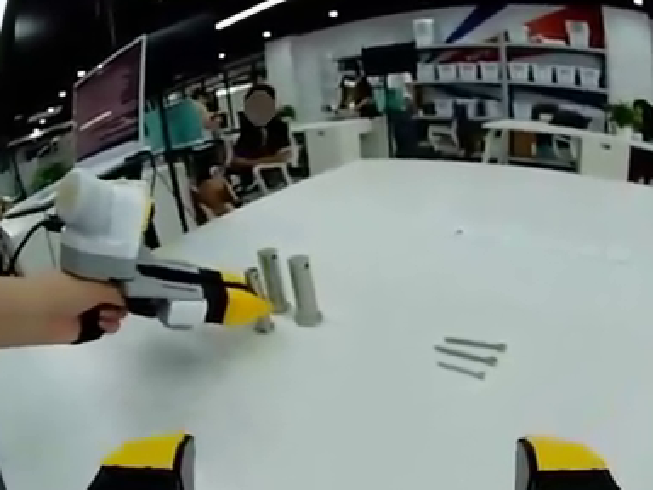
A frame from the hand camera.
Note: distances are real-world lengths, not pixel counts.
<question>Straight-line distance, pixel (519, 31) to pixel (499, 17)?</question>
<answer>~38.0 centimeters</answer>
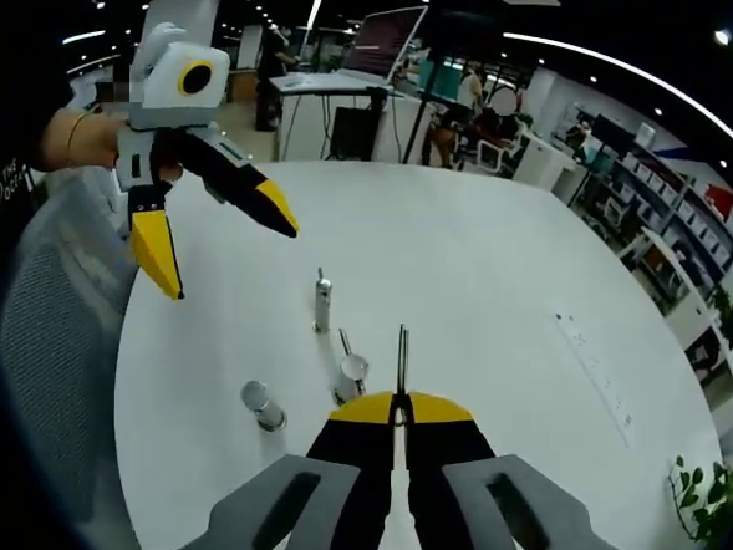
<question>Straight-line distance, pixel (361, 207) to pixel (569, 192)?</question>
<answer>~383.6 centimeters</answer>
